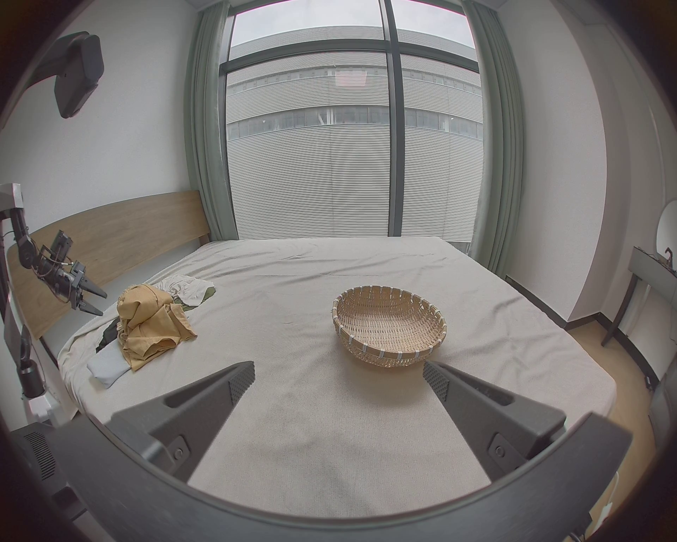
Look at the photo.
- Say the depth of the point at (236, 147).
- I'd say 124.8 cm.
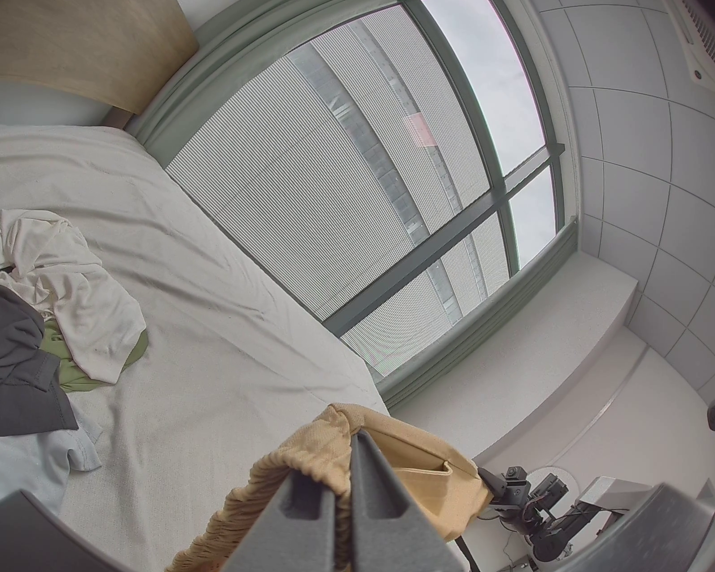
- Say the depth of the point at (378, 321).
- I'd say 162.7 cm.
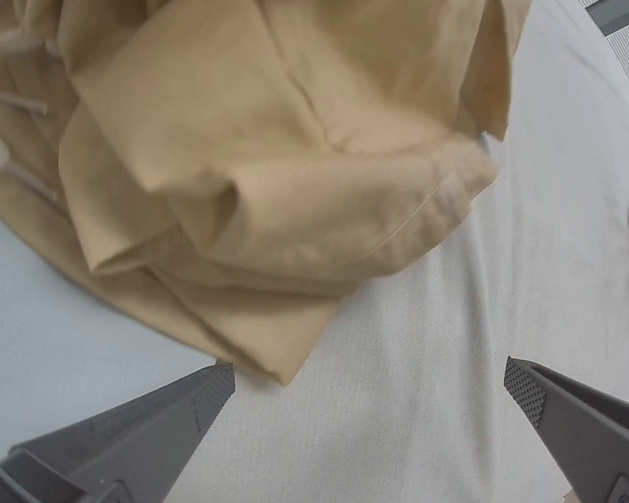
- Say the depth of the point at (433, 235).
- I'd say 10.6 cm.
